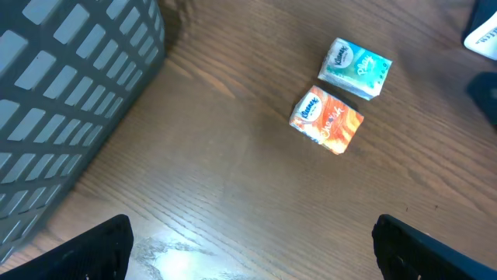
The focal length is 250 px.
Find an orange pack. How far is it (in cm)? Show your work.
Position in the image: (323, 119)
Edge pixels: (298, 103), (353, 136)
Span in the image = √((353 − 298)² + (136 − 103)²) = 64 px
Real span ≈ 7.5 cm
Distance = focal length × real span / span in the image = 250 × 7.5 / 64 = 29.3 cm
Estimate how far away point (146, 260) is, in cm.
30.0
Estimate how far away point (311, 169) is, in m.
0.32
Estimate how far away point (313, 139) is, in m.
0.31
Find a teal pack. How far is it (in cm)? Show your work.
Position in the image: (354, 69)
Edge pixels: (327, 57), (384, 82)
Span in the image = √((384 − 327)² + (82 − 57)²) = 62 px
Real span ≈ 7.5 cm
Distance = focal length × real span / span in the image = 250 × 7.5 / 62 = 30.2 cm
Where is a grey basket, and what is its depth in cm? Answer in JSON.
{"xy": [81, 47], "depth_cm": 17.7}
